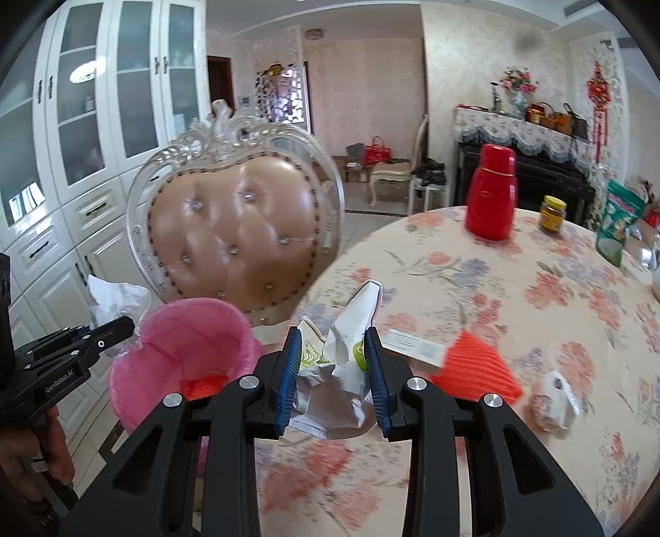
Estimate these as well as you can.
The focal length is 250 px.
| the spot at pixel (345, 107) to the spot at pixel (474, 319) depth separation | 303.2 cm |
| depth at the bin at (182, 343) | 38.7 cm |
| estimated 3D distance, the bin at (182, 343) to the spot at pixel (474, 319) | 49.6 cm |
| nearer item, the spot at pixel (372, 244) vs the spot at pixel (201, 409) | the spot at pixel (201, 409) |
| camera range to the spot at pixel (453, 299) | 39.2 cm |
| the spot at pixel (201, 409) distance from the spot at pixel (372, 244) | 52.1 cm |
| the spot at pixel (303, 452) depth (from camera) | 21.2 cm |
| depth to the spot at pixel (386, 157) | 351.6 cm |
